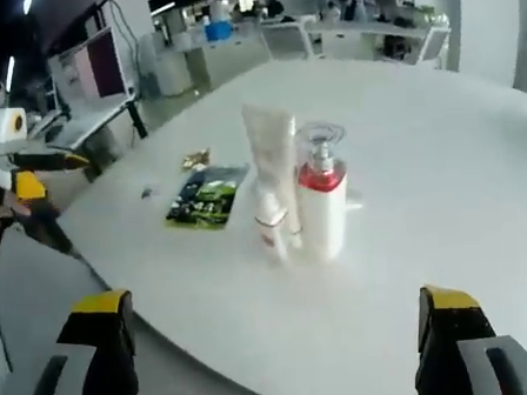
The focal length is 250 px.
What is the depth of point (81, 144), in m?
0.518
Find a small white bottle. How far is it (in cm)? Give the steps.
Pixel: (269, 212)
Edge pixels: (257, 222), (286, 222)
Apparent size = 286 - 257 = 29 px
Actual size ~ 3.0 cm
Distance from the camera = focal length * actual size / apparent size = 250 * 3.0 / 29 = 25.9 cm
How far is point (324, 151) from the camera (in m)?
0.207
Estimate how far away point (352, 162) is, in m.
0.436
